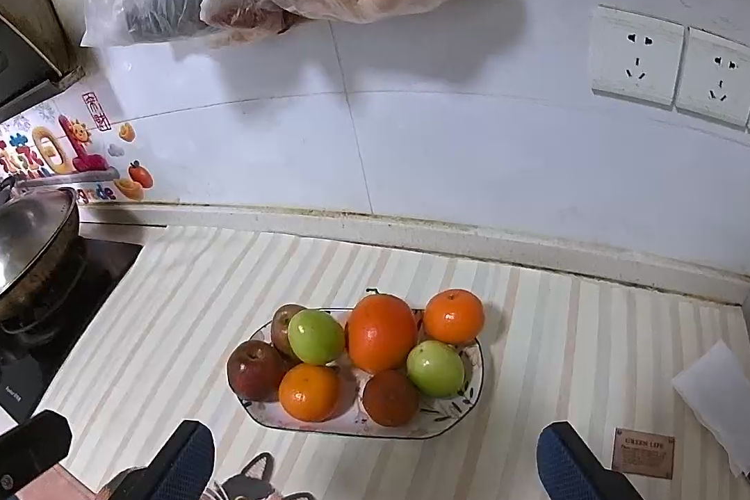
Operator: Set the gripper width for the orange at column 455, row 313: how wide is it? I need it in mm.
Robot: 62
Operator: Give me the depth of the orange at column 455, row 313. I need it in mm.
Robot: 426
